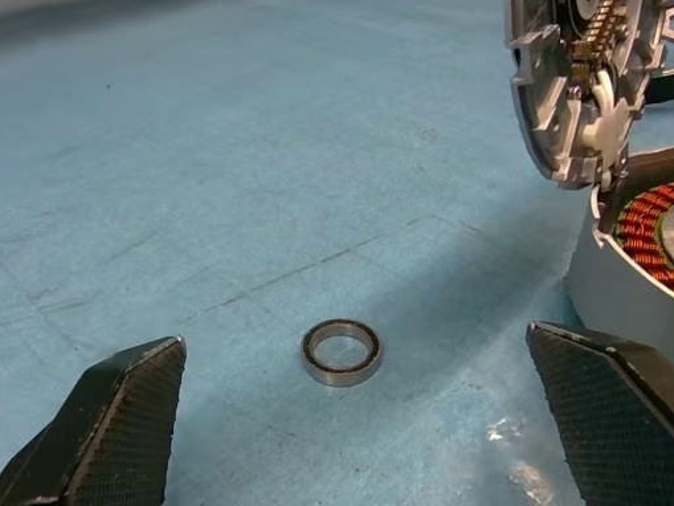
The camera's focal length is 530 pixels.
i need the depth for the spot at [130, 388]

78 millimetres

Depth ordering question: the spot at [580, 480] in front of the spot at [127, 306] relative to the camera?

yes

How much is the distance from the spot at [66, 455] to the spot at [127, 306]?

90 millimetres

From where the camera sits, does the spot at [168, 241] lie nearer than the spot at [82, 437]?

no

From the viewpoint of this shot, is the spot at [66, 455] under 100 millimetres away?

yes

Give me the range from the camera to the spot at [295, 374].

130 millimetres

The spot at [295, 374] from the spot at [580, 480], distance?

66 millimetres

